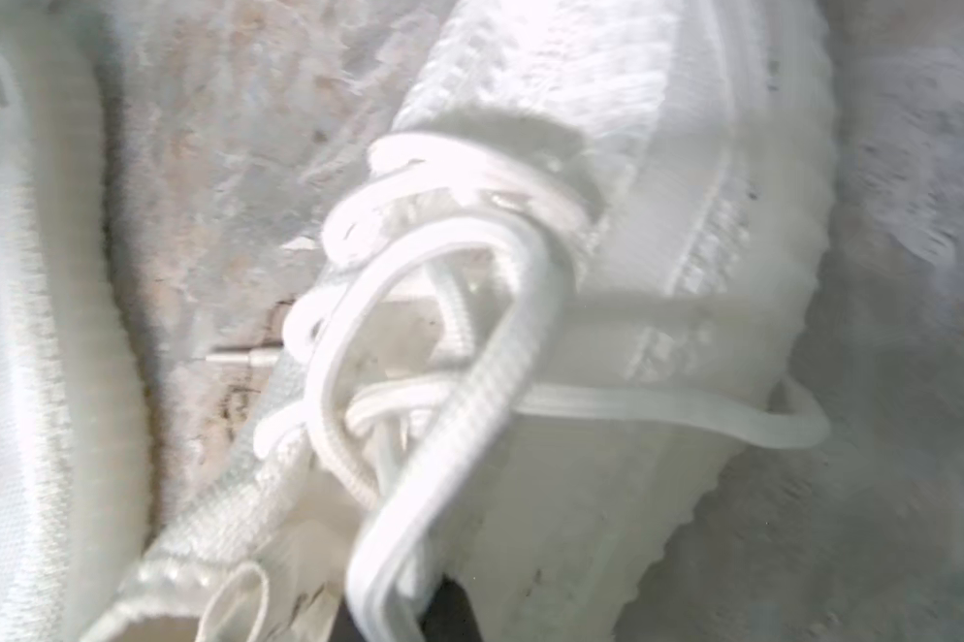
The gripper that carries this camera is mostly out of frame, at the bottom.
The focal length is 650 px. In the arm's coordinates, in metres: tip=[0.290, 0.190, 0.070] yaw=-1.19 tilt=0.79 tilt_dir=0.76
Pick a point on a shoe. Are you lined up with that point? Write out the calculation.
Shoe: at (626, 82)
Going straight down, the gripper lands at: (499, 545)
Gap right in the picture ≈ 0.037 m
Gap up in the picture ≈ 0.087 m
Picture right, in the arm's axes = (cos(yaw), sin(yaw)) = (cos(-1.19), sin(-1.19)) = (0.372, -0.928)
Picture up, in the arm's axes = (-sin(yaw), cos(yaw)) = (0.928, 0.372)
Move = gap right × picture right + gap up × picture up = 0.037 × (0.372, -0.928) + 0.087 × (0.928, 0.372) = (0.095, -0.002) m
Goal = tip + move = (0.290, 0.190) + (0.095, -0.002) = (0.385, 0.188) m
Length of the move = √(0.095² + (-0.002)²) = 0.095 m
Lined up (within 0.02 m)? 0.095 ≥ 0.02, so no
